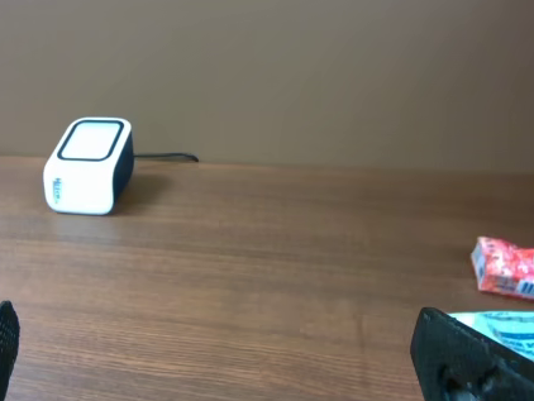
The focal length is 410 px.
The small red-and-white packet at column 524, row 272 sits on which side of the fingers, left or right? Looks like right.
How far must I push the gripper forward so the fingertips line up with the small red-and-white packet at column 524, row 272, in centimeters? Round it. Still 22 cm.
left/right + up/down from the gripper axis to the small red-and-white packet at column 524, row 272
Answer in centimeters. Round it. It's 27 cm to the right and 15 cm down in the gripper's frame.
